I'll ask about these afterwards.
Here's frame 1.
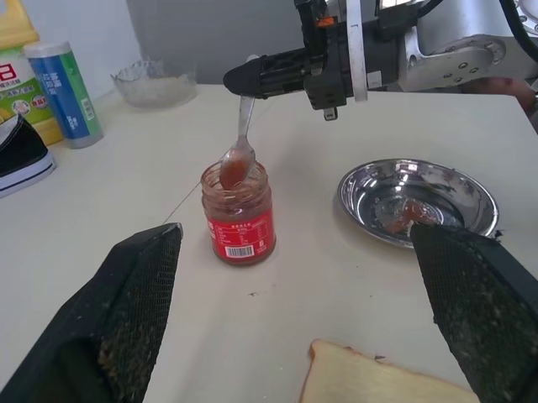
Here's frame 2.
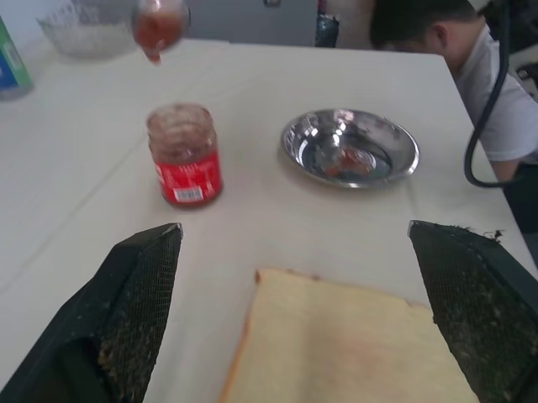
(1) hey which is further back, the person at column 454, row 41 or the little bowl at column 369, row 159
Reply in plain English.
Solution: The person lies farther out.
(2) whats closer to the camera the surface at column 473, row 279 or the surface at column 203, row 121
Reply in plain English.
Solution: Looks like the surface at column 473, row 279.
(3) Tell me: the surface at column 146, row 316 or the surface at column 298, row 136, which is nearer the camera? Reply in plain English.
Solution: I'd say the surface at column 146, row 316.
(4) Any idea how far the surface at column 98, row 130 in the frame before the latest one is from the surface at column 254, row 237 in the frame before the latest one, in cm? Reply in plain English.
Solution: They're about 41.7 cm apart.
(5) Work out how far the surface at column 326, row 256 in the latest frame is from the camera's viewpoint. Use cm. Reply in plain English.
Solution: It's about 26.6 cm away.
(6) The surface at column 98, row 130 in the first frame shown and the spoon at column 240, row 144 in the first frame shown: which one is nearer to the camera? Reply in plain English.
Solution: I'd say the spoon at column 240, row 144 in the first frame shown.
